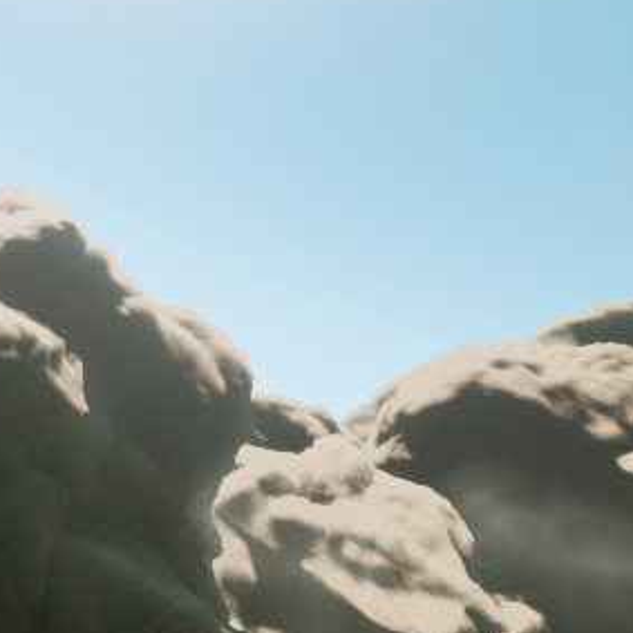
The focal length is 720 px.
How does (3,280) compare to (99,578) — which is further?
(3,280)

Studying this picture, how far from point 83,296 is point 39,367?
15963mm

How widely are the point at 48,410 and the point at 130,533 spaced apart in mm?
14927

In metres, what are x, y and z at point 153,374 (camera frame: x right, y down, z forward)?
(-15.73, 5.43, 66.90)

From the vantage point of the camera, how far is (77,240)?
6229cm

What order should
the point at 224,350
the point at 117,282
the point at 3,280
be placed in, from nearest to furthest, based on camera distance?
1. the point at 3,280
2. the point at 117,282
3. the point at 224,350

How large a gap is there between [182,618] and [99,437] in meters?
14.1

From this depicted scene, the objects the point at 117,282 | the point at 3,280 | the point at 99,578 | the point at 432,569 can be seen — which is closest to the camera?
the point at 99,578

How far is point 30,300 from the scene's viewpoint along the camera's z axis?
175 feet

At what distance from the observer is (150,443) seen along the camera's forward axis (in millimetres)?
62119

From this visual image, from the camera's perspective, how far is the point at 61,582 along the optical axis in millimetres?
45101

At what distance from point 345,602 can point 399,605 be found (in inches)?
261

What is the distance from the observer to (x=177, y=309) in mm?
76550

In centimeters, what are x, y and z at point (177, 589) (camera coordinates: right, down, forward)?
(-1030, 1951, 5245)

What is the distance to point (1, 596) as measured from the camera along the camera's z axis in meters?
39.6

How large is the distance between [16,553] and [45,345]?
1383 centimetres

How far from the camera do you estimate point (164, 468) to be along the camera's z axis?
201 ft

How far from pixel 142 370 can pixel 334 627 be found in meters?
39.3

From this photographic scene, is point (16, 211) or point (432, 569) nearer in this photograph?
point (16, 211)

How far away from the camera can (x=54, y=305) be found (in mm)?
55947

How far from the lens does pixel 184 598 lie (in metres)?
50.8

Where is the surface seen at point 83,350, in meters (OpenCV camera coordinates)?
(-19.12, 2.72, 56.61)

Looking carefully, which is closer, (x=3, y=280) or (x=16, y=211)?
(x=3, y=280)
